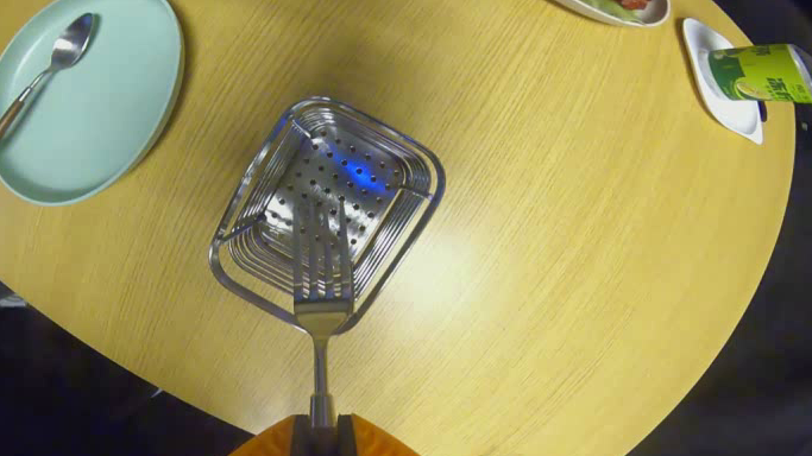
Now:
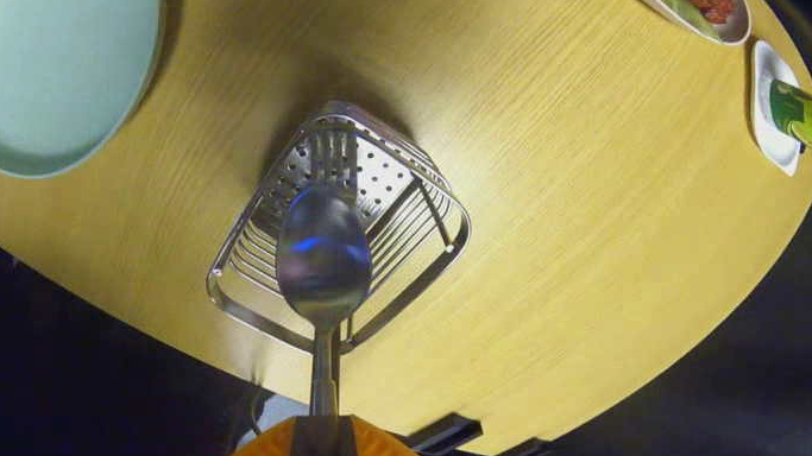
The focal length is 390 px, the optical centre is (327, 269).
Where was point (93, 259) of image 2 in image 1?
[101, 295]
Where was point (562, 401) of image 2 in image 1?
[596, 433]
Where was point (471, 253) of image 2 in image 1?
[469, 267]
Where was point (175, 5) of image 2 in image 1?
[190, 52]
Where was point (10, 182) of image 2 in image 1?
[29, 217]
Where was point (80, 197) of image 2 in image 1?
[94, 231]
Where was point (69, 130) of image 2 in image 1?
[92, 164]
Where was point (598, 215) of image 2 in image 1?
[584, 212]
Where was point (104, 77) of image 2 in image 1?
[126, 117]
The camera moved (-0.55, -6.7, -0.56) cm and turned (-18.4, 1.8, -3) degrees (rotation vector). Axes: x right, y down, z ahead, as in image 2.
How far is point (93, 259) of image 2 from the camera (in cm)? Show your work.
In image 1: (101, 295)
Lens distortion: too large to triangulate
Depth by eye ≈ 28.0 cm
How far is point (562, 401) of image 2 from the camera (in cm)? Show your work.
In image 1: (596, 433)
Lens distortion: too large to triangulate
Depth by eye ≈ 34.8 cm
